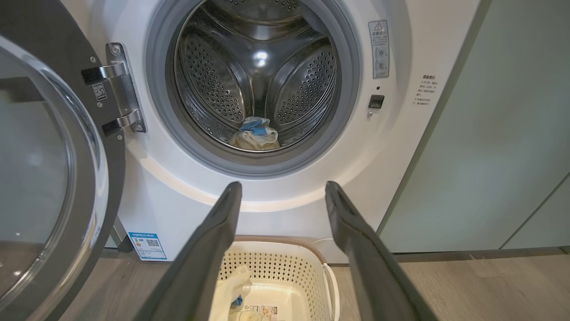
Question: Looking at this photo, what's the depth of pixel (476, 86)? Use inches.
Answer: About 13.1 inches.

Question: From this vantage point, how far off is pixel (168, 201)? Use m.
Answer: About 0.451 meters.

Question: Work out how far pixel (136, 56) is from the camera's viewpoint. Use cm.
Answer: About 31.0 centimeters.

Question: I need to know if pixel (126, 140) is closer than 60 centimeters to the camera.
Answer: Yes.

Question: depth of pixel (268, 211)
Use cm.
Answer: About 47.5 centimeters.

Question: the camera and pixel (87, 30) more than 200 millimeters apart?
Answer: Yes.

